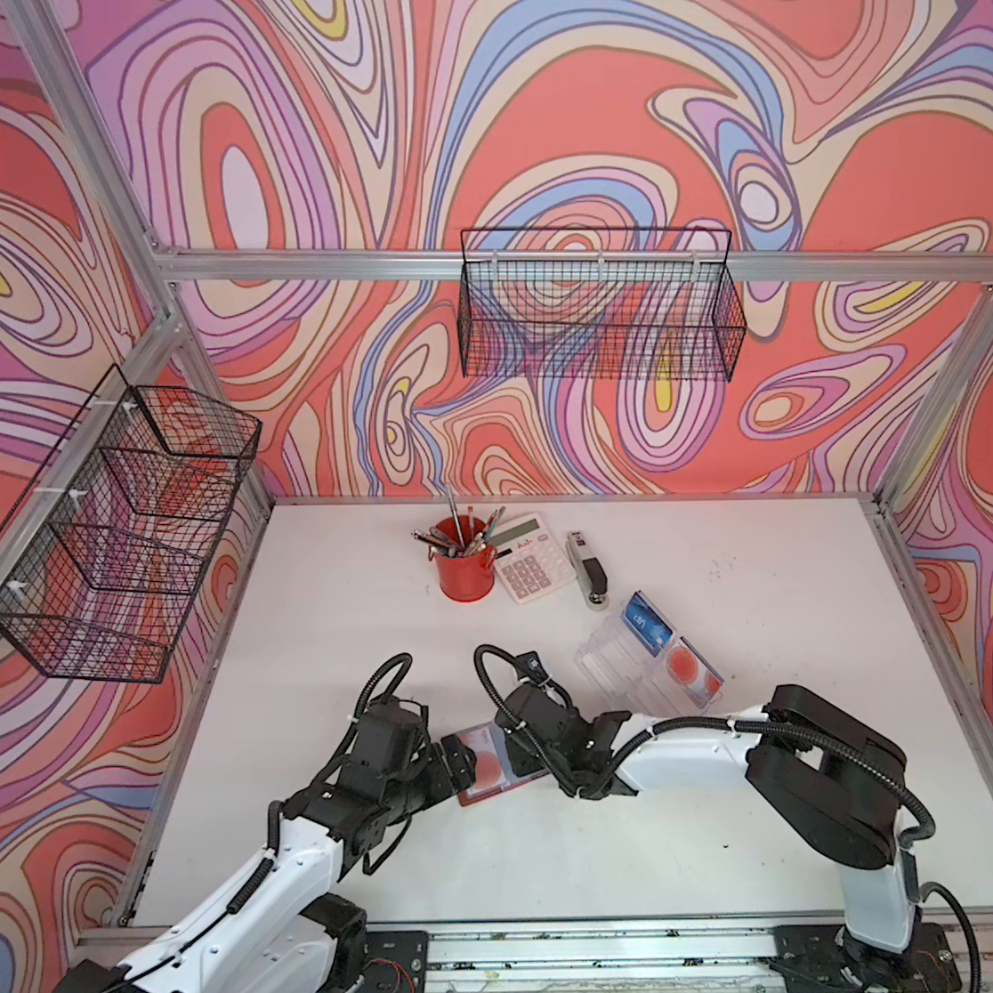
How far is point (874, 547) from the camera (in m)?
1.181
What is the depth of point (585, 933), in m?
0.782
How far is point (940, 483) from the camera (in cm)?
113.6
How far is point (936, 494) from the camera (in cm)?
114.5
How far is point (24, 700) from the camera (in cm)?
70.3
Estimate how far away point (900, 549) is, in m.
1.234
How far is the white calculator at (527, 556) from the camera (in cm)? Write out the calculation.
True size: about 16.0 cm
Edges: (507, 516), (547, 596)
Apparent size = sqrt((547 - 507)^2 + (596 - 516)^2) = 89 px
Focal length: about 650 px
Depth = focal length * true size / apparent size = 650 * 16.0 / 89 = 116.9 cm
